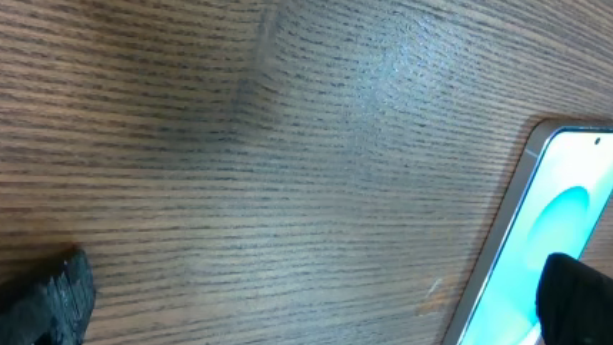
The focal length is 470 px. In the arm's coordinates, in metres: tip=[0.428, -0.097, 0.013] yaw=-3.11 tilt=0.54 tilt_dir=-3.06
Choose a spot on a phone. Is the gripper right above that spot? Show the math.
Phone: at (576, 153)
Going straight down, the gripper lands at: (262, 204)
Offset right in the image ≈ 0.128 m
Offset up in the image ≈ -0.018 m (as if seen from straight overhead; perspective puts the point's pixel above the landing spot)
Image right, in the arm's axes = (cos(yaw), sin(yaw)) = (cos(-3.11), sin(-3.11)) = (-1.000, -0.032)
Image up, in the arm's axes = (-sin(yaw), cos(yaw)) = (0.032, -1.000)
Move = offset right · image right + offset up · image up = 0.128 · (-1.000, -0.032) + (-0.018) · (0.032, -1.000) = (-0.129, 0.014) m
Goal = tip + move = (0.428, -0.097) + (-0.129, 0.014) = (0.299, -0.083) m
Distance to move = √((-0.129)² + 0.014²) = 0.130 m
Lined up (within 0.02 m)? 0.130 ≥ 0.02, so no
